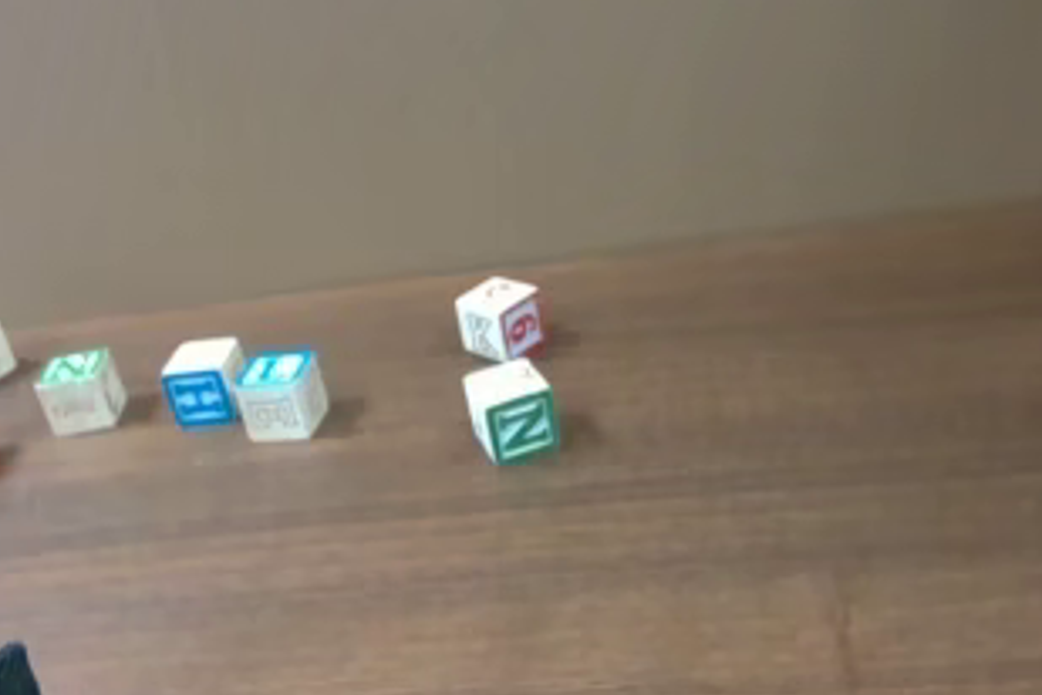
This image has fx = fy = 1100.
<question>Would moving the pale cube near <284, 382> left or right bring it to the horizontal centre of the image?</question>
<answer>Right</answer>
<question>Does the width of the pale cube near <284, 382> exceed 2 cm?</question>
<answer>Yes</answer>
